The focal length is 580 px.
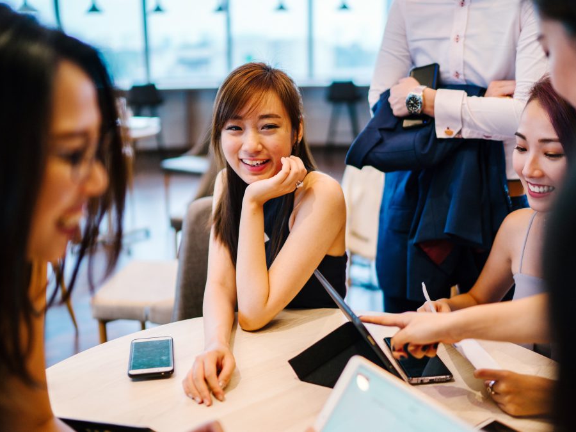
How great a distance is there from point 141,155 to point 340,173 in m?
3.02

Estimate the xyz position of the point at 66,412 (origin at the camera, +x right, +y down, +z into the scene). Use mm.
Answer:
(-469, 417, 1234)

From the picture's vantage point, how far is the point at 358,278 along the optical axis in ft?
13.7

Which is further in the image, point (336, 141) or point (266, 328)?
point (336, 141)

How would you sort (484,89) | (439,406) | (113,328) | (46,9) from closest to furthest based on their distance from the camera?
(439,406) → (484,89) → (113,328) → (46,9)

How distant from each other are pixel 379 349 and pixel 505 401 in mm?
302

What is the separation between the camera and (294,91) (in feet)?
5.99

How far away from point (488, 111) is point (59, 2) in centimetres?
760

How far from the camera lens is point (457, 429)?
0.78 m

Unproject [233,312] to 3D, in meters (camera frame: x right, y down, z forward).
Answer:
(-0.16, 0.28, 1.66)

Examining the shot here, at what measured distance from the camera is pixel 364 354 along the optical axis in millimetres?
1320

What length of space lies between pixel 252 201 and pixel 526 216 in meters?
0.82

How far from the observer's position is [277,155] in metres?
1.80

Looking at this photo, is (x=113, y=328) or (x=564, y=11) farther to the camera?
(x=113, y=328)

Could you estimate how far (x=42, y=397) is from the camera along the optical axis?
1.13m

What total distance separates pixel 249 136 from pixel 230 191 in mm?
235

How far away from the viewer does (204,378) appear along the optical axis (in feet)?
4.27

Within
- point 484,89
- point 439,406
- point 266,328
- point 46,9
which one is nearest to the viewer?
point 439,406

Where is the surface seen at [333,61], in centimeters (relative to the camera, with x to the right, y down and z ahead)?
(70, -241, 904)

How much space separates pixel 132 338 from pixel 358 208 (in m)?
1.86

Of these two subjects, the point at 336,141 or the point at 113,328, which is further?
the point at 336,141

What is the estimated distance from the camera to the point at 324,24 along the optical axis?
8795mm

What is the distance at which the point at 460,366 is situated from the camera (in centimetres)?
138
